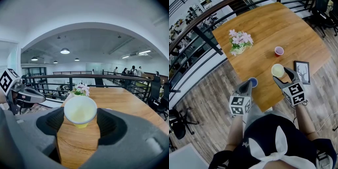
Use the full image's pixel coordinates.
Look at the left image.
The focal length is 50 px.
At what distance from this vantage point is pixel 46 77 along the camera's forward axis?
3.474 ft

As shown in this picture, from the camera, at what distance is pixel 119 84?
3.30 meters

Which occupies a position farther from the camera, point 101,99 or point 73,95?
point 101,99

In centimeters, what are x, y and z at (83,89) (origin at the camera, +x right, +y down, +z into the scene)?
(-1.0, 4.0, 44.8)

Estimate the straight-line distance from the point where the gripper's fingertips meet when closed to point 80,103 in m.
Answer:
0.01

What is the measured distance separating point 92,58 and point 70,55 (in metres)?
2.57

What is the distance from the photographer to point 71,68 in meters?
5.89

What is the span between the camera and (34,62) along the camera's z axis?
3.16m

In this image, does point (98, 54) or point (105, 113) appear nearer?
point (105, 113)

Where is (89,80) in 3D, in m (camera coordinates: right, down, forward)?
(0.499, -0.421, 5.528)

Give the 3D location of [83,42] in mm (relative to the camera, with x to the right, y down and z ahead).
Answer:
(6, -3319, 3267)

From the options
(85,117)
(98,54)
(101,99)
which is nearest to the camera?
(85,117)

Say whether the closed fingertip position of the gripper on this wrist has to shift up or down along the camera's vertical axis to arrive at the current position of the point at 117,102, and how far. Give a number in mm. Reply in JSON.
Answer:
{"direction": "down", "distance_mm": 148}

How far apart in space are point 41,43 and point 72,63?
3800mm

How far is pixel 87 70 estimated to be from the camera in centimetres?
613.0

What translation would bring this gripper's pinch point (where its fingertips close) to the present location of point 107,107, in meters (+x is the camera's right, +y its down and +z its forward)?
(0.232, 0.164, 0.324)

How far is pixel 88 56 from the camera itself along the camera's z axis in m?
5.23

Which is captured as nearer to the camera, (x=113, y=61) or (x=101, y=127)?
(x=101, y=127)

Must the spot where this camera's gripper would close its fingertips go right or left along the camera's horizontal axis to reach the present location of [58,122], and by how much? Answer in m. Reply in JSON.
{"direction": "left", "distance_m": 0.024}

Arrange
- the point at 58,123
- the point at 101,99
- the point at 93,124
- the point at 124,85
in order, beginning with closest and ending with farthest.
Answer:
the point at 58,123 → the point at 93,124 → the point at 101,99 → the point at 124,85

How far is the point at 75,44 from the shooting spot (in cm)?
334.3

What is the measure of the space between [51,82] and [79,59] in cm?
475.4

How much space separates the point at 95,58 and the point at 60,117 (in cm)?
627.1

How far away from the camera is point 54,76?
1.03 metres

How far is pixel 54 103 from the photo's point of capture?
137.7cm

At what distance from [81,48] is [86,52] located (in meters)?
0.97

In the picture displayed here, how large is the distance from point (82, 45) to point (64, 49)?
2329 mm
